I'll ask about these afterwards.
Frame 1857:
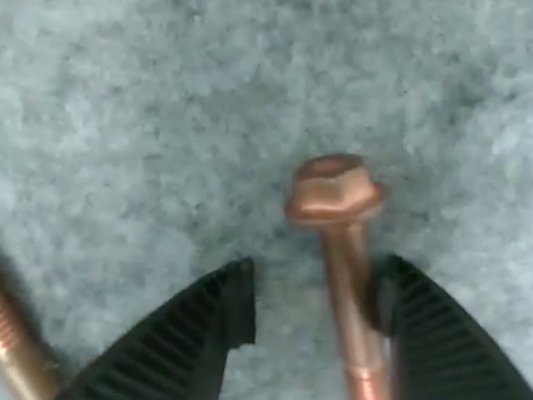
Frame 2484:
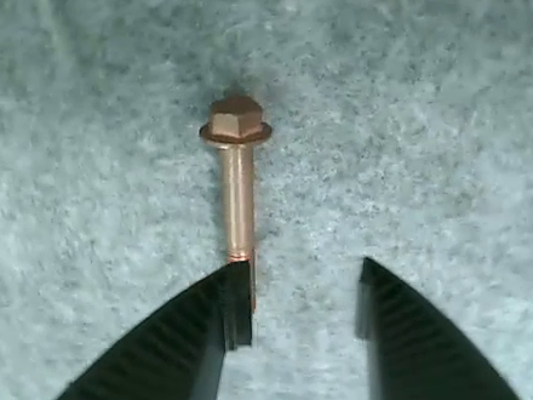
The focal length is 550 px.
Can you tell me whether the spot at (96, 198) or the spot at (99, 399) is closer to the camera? spot at (99, 399)
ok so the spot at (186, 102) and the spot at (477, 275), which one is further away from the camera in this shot spot at (477, 275)
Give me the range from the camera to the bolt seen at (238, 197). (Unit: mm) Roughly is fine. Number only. 172
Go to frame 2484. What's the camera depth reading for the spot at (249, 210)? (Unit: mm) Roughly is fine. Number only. 176
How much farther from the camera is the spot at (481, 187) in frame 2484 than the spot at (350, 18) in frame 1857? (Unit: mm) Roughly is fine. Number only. 68
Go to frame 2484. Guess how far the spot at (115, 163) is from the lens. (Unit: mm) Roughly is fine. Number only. 169
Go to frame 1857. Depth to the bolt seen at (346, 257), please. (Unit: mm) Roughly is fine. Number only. 108
